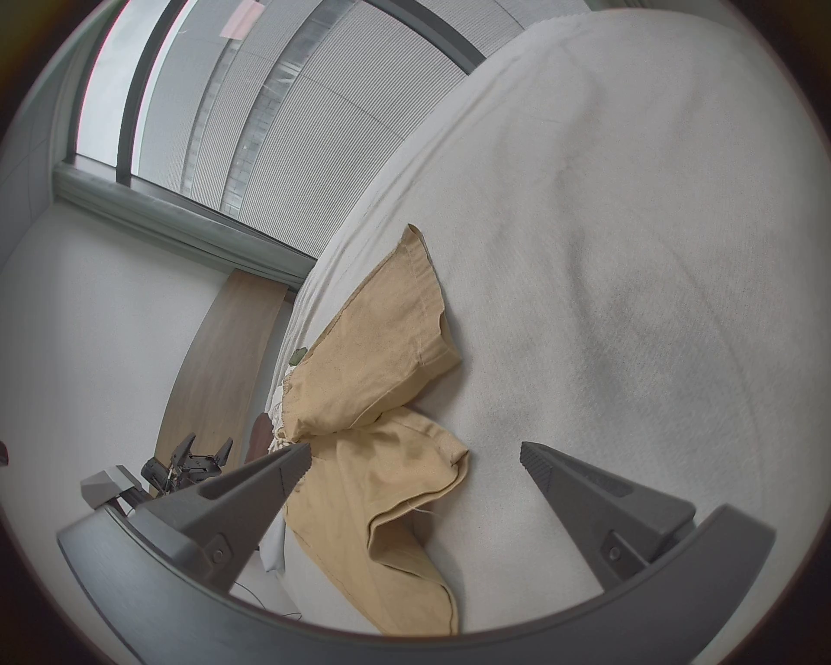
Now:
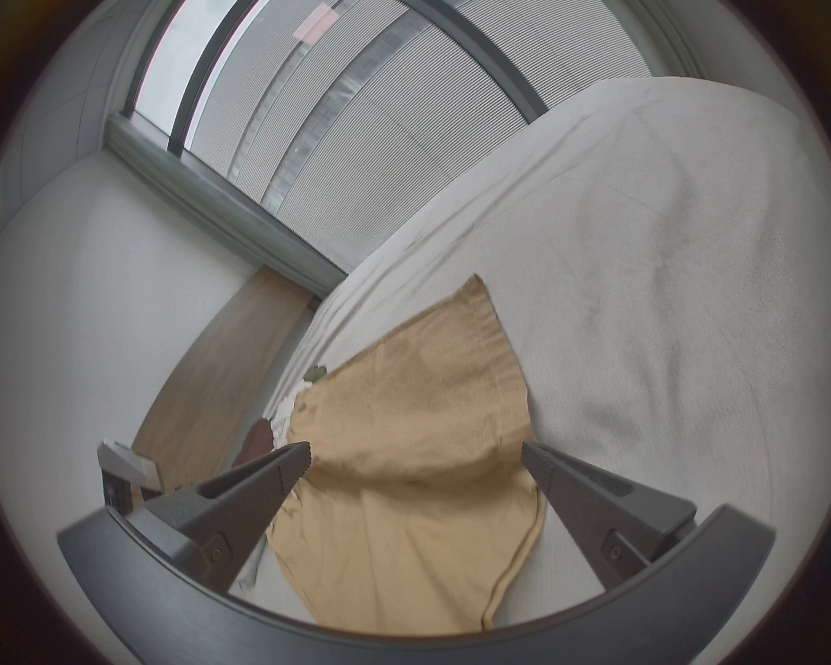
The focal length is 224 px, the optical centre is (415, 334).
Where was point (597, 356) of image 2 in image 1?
[506, 263]
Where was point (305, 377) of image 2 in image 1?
[291, 362]
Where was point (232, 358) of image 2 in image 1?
[224, 365]
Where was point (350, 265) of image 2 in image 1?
[319, 249]
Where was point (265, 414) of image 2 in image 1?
[265, 409]
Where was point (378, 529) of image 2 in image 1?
[352, 469]
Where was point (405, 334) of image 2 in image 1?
[361, 295]
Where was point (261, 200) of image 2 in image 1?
[220, 206]
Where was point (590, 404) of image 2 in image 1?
[501, 307]
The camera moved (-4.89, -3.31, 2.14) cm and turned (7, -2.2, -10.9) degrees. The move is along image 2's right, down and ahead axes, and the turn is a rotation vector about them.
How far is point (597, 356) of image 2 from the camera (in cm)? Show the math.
Match in image 1: (506, 263)
Lens distortion: too large to triangulate
Estimated depth ≈ 12.7 cm
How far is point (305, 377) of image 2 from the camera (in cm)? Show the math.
Match in image 1: (291, 362)
Lens distortion: too large to triangulate
Estimated depth ≈ 55.9 cm
